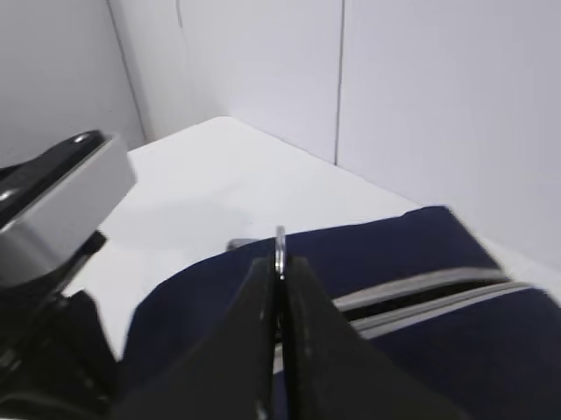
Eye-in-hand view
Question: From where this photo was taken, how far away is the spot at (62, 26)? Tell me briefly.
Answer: 957 mm or so.

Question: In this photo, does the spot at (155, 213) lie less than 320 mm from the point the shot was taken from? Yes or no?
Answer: No

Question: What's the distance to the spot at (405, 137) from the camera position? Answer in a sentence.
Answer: It's 576 mm away.

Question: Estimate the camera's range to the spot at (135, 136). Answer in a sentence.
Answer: The camera is 1212 mm from the spot at (135, 136).

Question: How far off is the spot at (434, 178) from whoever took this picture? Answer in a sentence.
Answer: I'd say 570 mm.

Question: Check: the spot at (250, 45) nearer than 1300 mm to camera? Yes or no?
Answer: Yes

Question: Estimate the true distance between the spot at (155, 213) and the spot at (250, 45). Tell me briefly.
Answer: Roughly 326 mm.

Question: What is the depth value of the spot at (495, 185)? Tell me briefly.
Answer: 508 mm from the camera.

